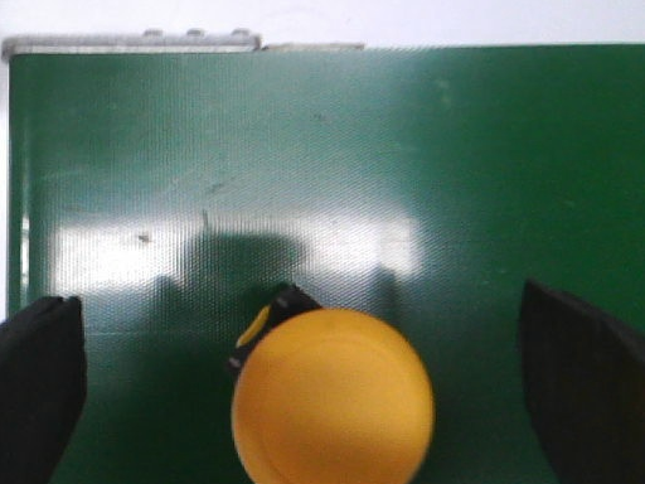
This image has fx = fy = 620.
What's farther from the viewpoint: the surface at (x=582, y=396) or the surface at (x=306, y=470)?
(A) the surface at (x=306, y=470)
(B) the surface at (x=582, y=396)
A
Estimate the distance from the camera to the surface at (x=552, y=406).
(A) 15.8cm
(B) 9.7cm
B
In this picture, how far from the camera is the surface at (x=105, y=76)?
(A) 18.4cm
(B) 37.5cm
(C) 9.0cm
A
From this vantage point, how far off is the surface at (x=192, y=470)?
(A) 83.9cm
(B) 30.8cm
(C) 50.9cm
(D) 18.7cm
D
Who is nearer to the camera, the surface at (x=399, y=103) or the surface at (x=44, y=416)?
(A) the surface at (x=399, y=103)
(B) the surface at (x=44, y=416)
B
